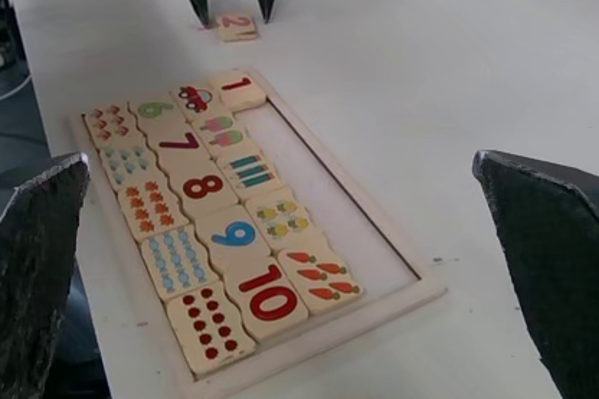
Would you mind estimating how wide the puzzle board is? 13.2 centimetres
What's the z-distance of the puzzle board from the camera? 26.9 centimetres
